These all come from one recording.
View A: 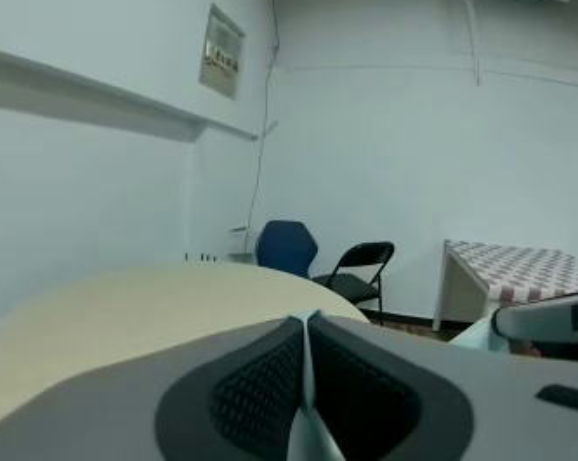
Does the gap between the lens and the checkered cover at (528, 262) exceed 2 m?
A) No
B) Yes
A
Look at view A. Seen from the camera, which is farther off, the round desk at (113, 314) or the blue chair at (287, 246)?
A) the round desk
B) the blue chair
B
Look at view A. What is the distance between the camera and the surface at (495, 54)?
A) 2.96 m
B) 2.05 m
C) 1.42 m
C
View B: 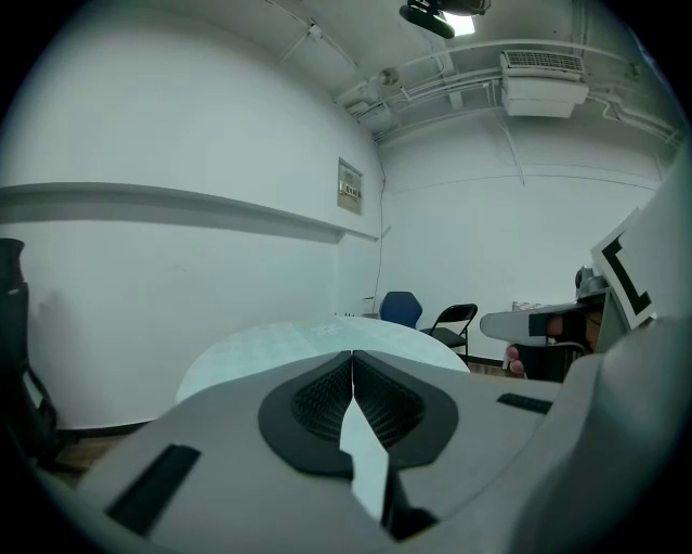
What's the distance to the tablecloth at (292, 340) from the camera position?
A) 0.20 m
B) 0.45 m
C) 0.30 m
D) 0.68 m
D
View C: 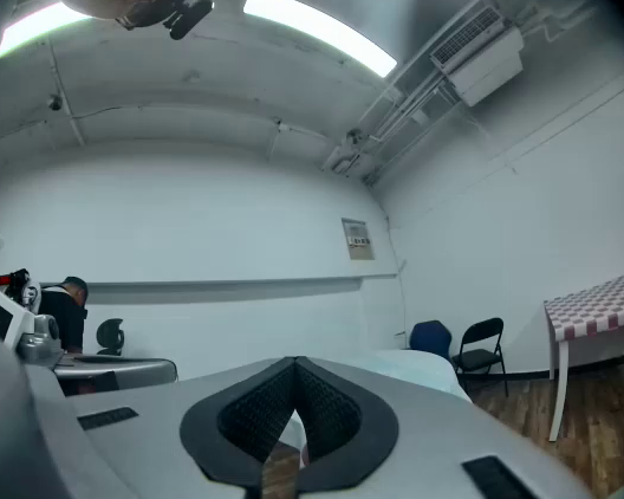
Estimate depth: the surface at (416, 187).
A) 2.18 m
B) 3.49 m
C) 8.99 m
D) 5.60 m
A
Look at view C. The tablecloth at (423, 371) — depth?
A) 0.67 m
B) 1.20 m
A
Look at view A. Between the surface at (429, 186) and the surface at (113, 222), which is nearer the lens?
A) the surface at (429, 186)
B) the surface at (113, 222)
B
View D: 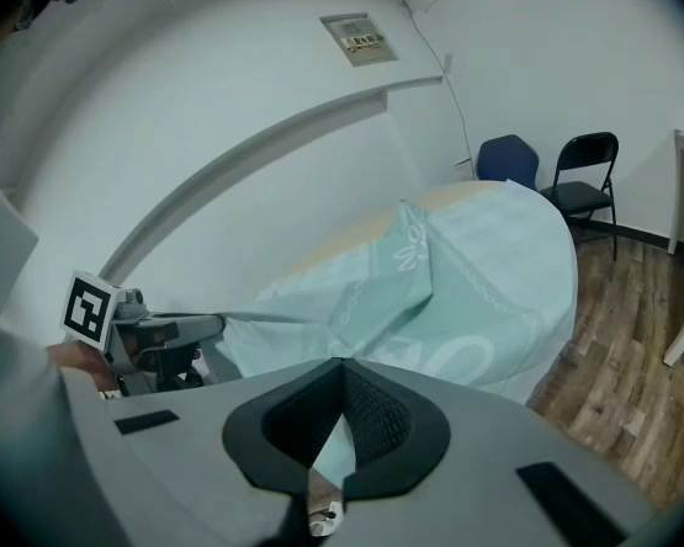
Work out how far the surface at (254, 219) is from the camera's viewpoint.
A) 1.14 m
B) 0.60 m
A
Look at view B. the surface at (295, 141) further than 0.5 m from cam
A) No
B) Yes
B
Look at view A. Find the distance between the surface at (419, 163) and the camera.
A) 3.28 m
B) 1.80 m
B
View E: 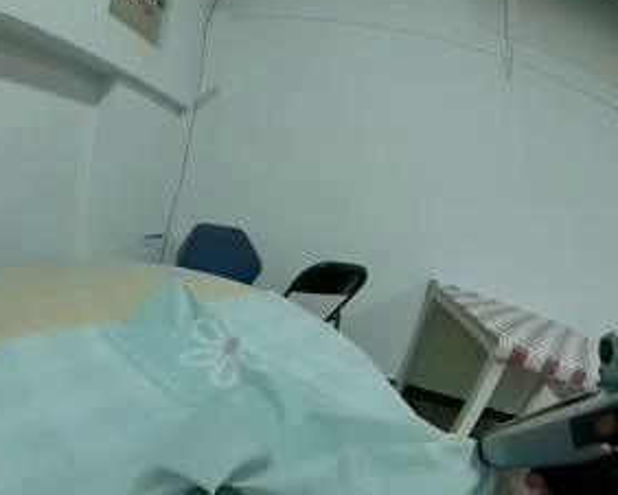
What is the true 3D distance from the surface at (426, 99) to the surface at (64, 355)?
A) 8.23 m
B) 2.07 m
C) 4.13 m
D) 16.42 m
B
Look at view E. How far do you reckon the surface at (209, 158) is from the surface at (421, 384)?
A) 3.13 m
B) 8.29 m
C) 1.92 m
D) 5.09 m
C
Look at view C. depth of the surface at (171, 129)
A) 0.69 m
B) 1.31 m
B
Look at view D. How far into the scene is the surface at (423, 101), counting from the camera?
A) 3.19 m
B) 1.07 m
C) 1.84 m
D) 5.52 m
B
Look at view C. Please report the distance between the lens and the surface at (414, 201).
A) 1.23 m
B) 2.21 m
B
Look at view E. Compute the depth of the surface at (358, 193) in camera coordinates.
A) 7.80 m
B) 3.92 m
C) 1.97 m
C
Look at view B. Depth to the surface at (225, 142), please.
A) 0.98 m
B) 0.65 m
B
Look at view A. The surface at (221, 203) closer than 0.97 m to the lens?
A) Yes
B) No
B
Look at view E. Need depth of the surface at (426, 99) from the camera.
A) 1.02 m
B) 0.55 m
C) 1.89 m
C
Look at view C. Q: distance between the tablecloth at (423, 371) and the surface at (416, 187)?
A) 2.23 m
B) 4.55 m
A
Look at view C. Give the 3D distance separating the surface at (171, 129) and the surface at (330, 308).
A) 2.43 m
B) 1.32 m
A
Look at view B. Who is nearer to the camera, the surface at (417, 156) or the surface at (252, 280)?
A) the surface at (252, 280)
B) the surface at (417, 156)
A
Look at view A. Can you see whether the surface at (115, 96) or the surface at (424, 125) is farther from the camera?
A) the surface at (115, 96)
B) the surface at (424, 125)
B
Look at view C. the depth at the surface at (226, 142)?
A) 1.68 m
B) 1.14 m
A
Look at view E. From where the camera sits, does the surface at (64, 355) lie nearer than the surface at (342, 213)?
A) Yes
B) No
A
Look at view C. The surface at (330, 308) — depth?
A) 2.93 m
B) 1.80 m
B
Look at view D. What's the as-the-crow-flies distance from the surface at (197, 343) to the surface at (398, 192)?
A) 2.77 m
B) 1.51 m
B
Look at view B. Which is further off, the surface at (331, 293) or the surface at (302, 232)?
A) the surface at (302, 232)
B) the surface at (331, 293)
B
